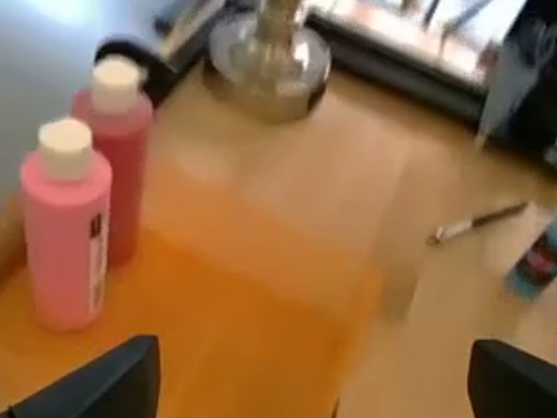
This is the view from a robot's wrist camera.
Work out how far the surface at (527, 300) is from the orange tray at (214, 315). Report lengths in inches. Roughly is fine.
11 inches.
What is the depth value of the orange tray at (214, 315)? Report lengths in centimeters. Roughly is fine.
46 centimeters.
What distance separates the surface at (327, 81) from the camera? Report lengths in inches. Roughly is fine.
28 inches.
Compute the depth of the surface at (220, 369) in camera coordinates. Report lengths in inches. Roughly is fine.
17 inches.
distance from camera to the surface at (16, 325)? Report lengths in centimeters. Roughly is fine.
41 centimeters.
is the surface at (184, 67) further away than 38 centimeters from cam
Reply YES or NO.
YES.
